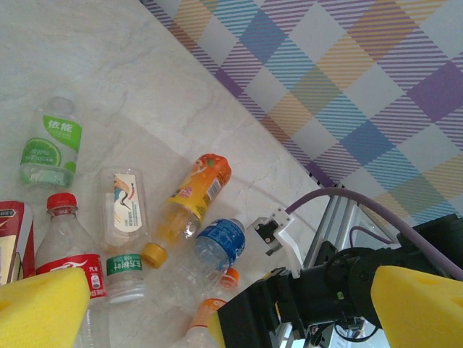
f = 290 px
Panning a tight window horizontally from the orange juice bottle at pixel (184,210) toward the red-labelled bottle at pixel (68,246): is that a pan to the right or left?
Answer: left
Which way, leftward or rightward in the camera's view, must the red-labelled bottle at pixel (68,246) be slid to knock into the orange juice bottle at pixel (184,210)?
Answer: rightward
